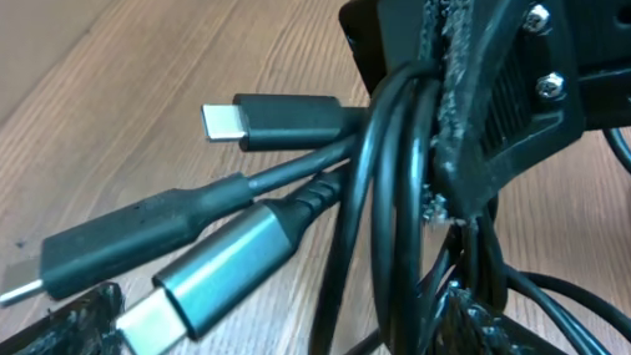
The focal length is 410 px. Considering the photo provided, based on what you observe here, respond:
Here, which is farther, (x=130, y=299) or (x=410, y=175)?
(x=130, y=299)

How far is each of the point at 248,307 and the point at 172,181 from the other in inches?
6.30

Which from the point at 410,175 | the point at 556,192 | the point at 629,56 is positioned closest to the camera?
the point at 410,175

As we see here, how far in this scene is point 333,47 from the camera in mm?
581

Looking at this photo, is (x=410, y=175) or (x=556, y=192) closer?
(x=410, y=175)

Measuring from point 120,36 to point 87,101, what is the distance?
121 mm

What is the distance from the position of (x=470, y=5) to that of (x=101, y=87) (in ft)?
1.63

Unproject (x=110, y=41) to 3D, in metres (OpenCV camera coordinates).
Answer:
(-0.282, -0.187, 0.532)

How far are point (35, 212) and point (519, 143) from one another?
17.53 inches

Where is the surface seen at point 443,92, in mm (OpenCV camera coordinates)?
(30, -20, 98)

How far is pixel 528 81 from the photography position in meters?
0.12

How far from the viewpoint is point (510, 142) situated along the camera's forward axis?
0.12 meters

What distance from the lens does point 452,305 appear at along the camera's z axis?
0.314 feet

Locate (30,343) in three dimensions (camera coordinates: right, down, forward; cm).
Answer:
(-4.5, 2.6, 6.2)

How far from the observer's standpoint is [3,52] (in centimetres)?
42.1

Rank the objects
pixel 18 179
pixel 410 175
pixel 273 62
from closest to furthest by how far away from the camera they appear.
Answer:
pixel 410 175
pixel 18 179
pixel 273 62

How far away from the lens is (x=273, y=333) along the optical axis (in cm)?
36.9

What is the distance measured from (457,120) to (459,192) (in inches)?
0.64

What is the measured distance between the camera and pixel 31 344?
0.06 meters

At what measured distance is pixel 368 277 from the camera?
16.09 inches

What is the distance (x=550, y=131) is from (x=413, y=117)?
2.24 inches

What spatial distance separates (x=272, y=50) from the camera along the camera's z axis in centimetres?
56.2

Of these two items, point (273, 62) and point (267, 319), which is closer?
point (267, 319)
